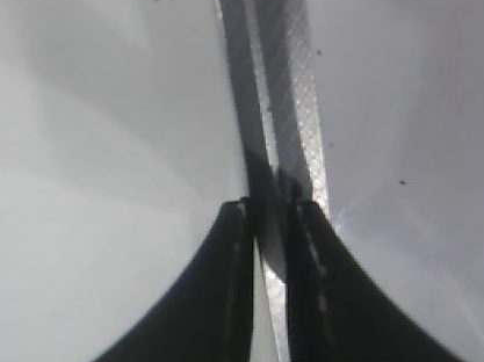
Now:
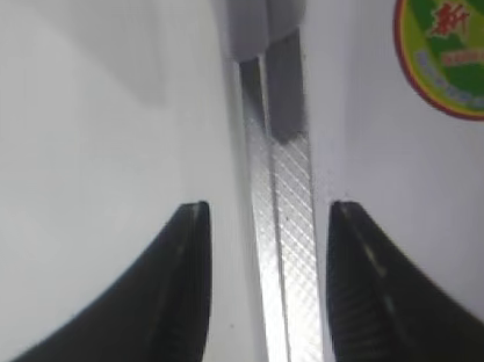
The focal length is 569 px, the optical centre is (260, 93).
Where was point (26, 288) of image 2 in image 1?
out of view
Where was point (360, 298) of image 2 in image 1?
on the gripper
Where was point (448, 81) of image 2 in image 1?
out of view
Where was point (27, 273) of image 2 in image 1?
out of view
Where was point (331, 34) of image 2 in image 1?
out of view
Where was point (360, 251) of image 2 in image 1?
on the gripper
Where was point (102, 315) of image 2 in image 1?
on the gripper
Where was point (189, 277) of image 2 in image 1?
on the gripper
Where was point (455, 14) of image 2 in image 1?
out of view
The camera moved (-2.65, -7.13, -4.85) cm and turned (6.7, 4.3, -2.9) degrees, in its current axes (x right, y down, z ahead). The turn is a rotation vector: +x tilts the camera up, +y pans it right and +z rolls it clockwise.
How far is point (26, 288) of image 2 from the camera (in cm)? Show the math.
Match in image 1: out of view, so can't triangulate
Depth ≈ 15.2 cm
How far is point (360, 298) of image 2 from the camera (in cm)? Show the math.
Match in image 1: it moves with the camera, so can't triangulate
Depth ≈ 9.0 cm
